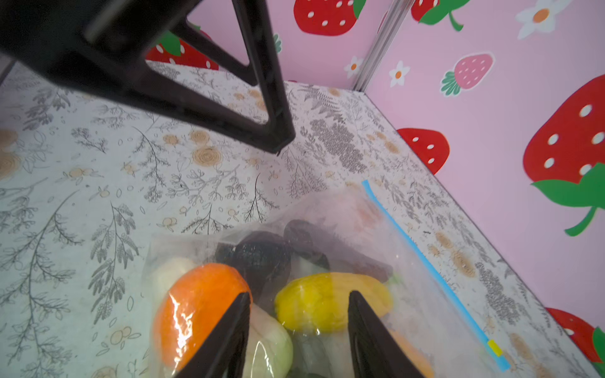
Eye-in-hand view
Q: In terms of distance to the camera, which is greater: the surface at (526, 32) or the surface at (290, 218)?
A: The surface at (526, 32).
Q: The surface at (211, 159) or the surface at (258, 15), which one's closer?
A: The surface at (258, 15).
Q: Tell me how far into the scene the surface at (233, 196) sits, measured from the camera. (in inches)
A: 11.2 inches.
Q: Would you say the surface at (433, 259) or the surface at (123, 338) is farther from the camera?
A: The surface at (433, 259).
Q: Let me check the distance from the surface at (290, 218) to the surface at (233, 196). (in inches)
A: 3.3 inches.
